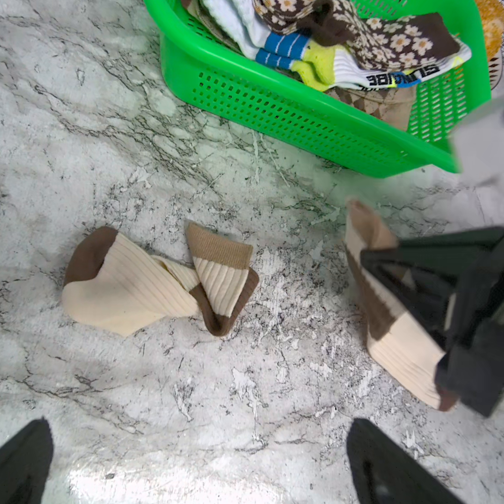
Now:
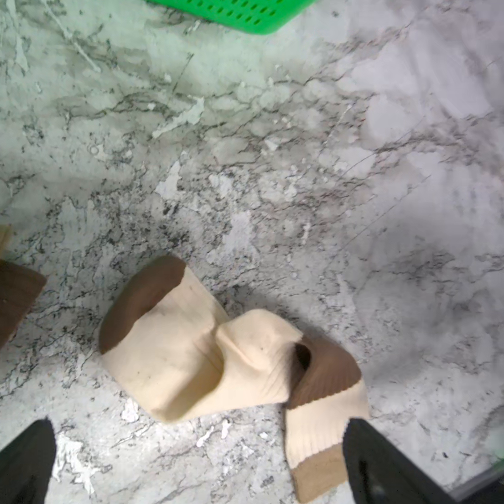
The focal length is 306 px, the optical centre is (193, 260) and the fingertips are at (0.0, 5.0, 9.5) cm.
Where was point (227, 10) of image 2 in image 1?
[361, 166]
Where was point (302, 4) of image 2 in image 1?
[403, 169]
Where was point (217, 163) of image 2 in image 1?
[344, 245]
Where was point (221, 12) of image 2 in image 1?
[354, 164]
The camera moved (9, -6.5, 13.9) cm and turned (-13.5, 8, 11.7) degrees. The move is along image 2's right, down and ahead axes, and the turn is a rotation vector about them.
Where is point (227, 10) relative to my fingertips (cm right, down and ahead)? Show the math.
In image 1: (361, 166)
Lens distortion: small
Corrected for the turn = (361, 166) rotated by (13.5, -8, -11.7) degrees = (295, 58)
Disparity in x = 295 - 227 = 68 px
Pixels from centre = 295 - 193 = 102 px
Depth = (focal length * move right - pixels from centre * move ahead) / disparity = (306 * 9 - 102 * 13.9) / 68 = (2754 - 1417.8) / 68 = 1336.2 / 68 = 19.7 cm
Right of the camera: about 2.2 cm
Down from the camera: about -15.1 cm
From the fingertips = (right, down, depth) - fingertips = (2.2, -15.1, 19.7) - (0.0, 5.0, 9.5) = (2.2, -20.1, 10.2) cm
Between the fingers? no
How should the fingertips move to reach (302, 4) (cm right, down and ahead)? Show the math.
In image 1: (403, 169)
Lens distortion: small, but non-square pixels can throw off triangulation
Depth by eye: about 19.2 cm
Right of the camera: about 6.8 cm
Down from the camera: about -15.1 cm
From the fingertips = (right, down, depth) - fingertips = (6.8, -15.1, 19.2) - (0.0, 5.0, 9.5) = (6.8, -20.1, 9.7) cm
Between the fingers? no
